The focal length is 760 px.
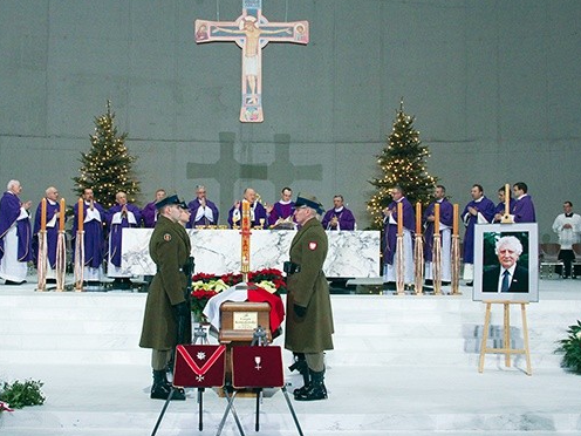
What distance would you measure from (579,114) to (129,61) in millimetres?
10570

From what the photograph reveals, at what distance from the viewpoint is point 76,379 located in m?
7.93

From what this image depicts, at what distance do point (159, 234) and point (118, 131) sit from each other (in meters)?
11.6

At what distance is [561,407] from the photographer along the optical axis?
22.1 feet

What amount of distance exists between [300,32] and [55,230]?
5789 mm

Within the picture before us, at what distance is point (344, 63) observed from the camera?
60.3 feet

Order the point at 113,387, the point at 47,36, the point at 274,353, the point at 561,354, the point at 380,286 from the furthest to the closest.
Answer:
the point at 47,36 > the point at 380,286 > the point at 561,354 > the point at 113,387 > the point at 274,353

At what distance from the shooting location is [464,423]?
6.37 m

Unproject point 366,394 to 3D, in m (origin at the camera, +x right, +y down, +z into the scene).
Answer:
(0.72, 1.68, 7.28)

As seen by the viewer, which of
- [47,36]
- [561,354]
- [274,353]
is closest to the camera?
[274,353]

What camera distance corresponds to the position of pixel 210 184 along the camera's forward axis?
1819cm

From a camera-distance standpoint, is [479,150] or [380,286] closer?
[380,286]

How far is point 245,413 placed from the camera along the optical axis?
6594 millimetres

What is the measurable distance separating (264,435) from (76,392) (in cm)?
214

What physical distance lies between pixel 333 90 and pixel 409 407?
12.6 m

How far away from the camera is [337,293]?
12.0 m

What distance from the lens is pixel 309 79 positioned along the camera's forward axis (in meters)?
18.4

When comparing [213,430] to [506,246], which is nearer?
[213,430]

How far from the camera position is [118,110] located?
59.0 ft

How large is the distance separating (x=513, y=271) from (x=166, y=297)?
3825mm

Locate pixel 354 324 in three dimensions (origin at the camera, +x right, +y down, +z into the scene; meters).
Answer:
(0.81, 1.35, 9.72)

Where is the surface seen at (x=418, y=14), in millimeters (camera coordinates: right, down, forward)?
(3103, -4918, 18394)
